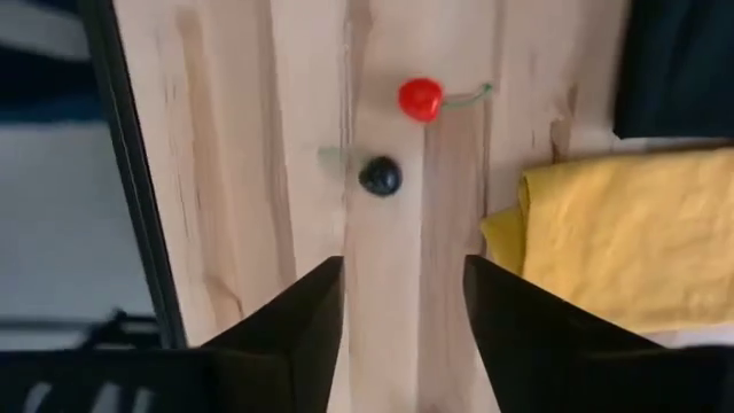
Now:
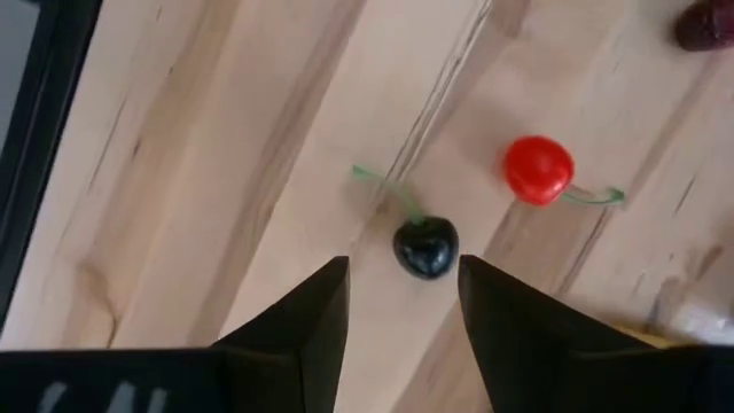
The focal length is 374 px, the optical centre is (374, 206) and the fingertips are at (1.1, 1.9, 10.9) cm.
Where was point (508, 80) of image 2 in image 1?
[381, 50]
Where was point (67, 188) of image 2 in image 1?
[176, 240]
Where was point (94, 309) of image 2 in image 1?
[224, 299]
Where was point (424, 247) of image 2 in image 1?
[377, 177]
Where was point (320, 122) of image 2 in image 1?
[287, 132]
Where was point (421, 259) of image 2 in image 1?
[381, 186]
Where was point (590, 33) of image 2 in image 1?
out of view
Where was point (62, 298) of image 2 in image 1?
[205, 302]
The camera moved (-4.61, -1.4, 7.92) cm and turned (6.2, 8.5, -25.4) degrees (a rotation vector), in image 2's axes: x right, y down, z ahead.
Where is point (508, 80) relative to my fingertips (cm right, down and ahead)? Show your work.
In image 1: (381, 50)
Lens distortion: small
Corrected for the turn = (381, 50) rotated by (-6.2, -8.5, 25.4) degrees = (383, 100)
Disparity in x = 383 − 508 = -125 px
Pixels from centre = 383 − 374 = 9 px
Depth = (focal length × move right − pixels from centre × move ahead) / disparity = (374 × (-4.61) − 9 × 7.92) / (-125) = (-1724.14 − 71.28) / (-125) = -1795.42 / (-125) = 14.4 cm
Right of the camera = (x − centre x) × depth / focal length = (508 − 374) × 14.4 / 374 = 5.2 cm
Down from the camera = (y − centre y) × depth / focal length = (80 − 206) × 14.4 / 374 = -4.9 cm
From the fingertips = (right, down, depth) − fingertips = (5.2, -4.9, 14.4) − (1.1, 1.9, 10.9) = (4.1, -6.8, 3.5) cm
Between the fingers? no
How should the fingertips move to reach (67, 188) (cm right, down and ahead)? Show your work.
In image 1: (176, 240)
Lens distortion: small, but the shift is too small to rely on once the turn is undone
Estimated depth ≈ 16.1 cm
Right of the camera ≈ -13.4 cm
Down from the camera ≈ -0.8 cm
From the fingertips = (right, down, depth) − fingertips = (-13.4, -0.8, 16.1) − (1.1, 1.9, 10.9) = (-14.5, -2.7, 5.2) cm
Between the fingers? no
